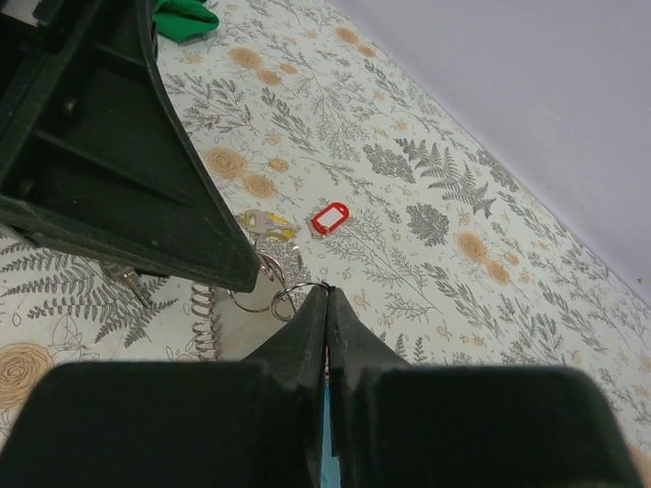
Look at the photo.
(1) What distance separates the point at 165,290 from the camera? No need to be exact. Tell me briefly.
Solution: Close to 303 mm.
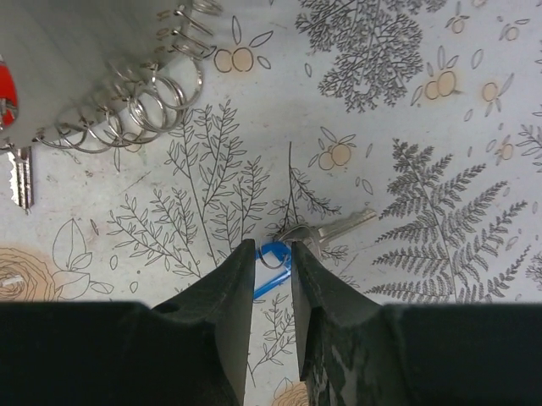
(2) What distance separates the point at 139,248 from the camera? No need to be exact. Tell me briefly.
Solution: Close to 154 mm.
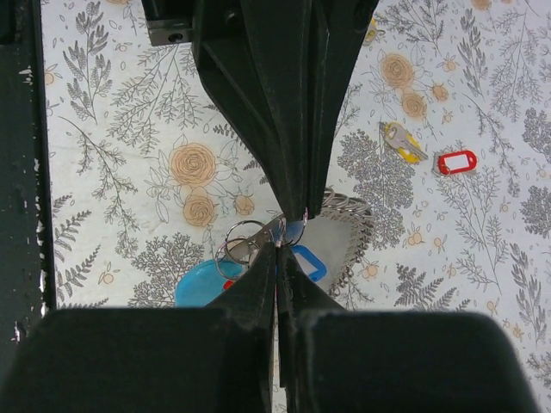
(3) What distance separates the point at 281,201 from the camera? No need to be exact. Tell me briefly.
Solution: Close to 145 mm.
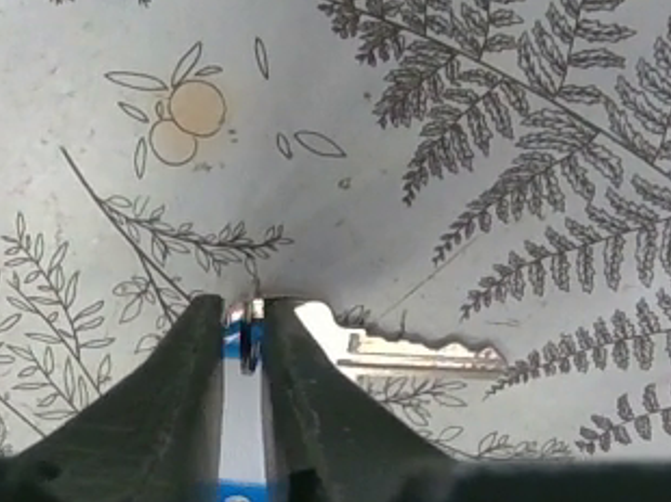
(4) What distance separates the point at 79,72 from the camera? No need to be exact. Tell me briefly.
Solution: Close to 139 mm.
